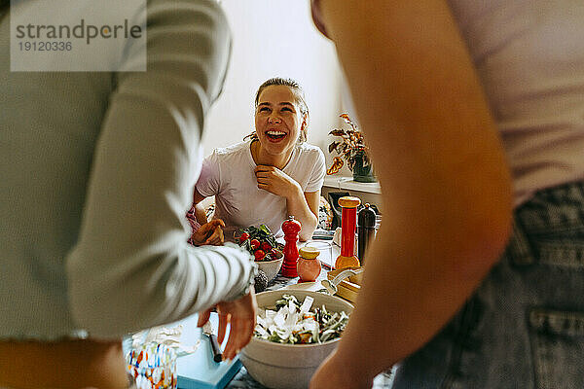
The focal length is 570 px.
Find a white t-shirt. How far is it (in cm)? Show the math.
Position in the image: (245, 189)
Edges: (200, 194), (324, 172)
Apparent span = √((324 − 200)² + (194 − 172)²) = 126 px
Real span ≈ 44.4 cm
Distance from the camera = focal length × real span ÷ apparent span = 570 × 44.4 ÷ 126 = 200.9 cm
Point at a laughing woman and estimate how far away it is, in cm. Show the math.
Position in the image: (266, 167)
Edges: (229, 237), (301, 89)
Apparent span = √((301 − 229)² + (237 − 89)²) = 165 px
Real span ≈ 57.8 cm
Distance from the camera = focal length × real span ÷ apparent span = 570 × 57.8 ÷ 165 = 199.7 cm
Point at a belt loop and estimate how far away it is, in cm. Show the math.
Position in the image: (520, 246)
Edges: (515, 214), (523, 265)
Apparent span = √((523 − 515)² + (265 − 214)²) = 52 px
Real span ≈ 6.0 cm
Distance from the camera = focal length × real span ÷ apparent span = 570 × 6.0 ÷ 52 = 65.8 cm
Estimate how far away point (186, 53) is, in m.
0.714
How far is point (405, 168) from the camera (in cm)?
64.3
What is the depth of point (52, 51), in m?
0.738
